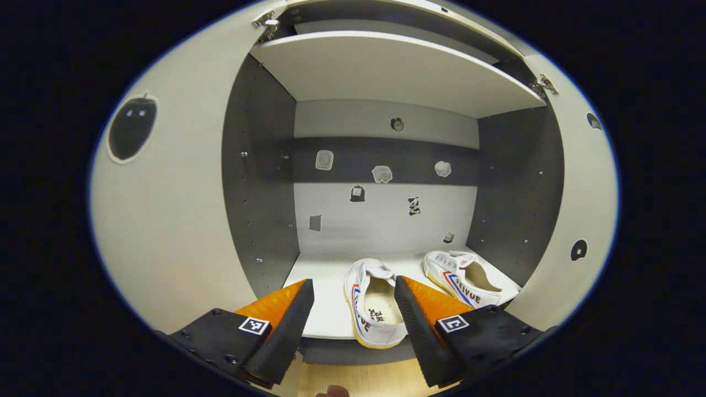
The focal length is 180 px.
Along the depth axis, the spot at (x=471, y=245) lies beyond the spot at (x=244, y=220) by 25.0 centimeters.
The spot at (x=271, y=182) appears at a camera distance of 26.7 centimeters.
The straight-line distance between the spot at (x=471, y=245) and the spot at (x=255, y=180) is 56.5 centimeters.
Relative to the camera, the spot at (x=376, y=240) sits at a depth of 45.0 centimeters.
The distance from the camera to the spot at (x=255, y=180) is 20.9 centimeters.
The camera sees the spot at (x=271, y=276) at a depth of 24.6 centimeters.
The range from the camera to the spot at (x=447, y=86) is 21.9 centimeters.
